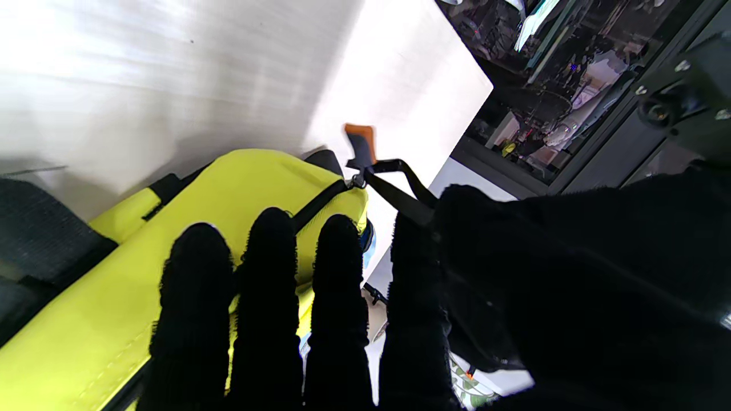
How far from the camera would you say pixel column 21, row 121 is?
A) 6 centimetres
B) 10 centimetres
B
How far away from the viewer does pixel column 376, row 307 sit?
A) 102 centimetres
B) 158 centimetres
A
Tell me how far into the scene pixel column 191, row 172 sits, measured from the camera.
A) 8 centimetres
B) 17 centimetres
B
